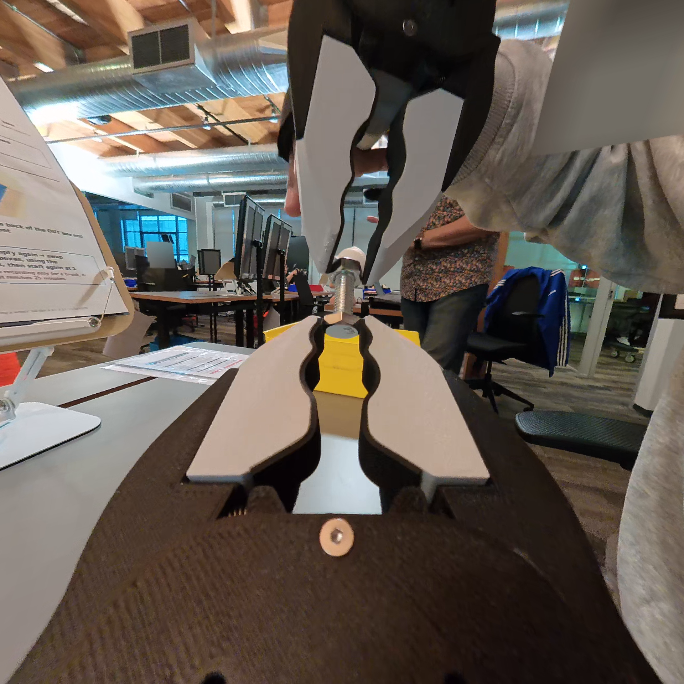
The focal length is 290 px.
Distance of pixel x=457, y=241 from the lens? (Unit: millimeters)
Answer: 1154
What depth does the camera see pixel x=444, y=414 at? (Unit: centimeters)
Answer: 7.8
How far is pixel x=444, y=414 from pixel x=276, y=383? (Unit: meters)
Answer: 0.050
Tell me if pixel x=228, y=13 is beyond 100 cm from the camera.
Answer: yes
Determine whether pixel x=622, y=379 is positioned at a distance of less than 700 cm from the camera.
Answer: yes
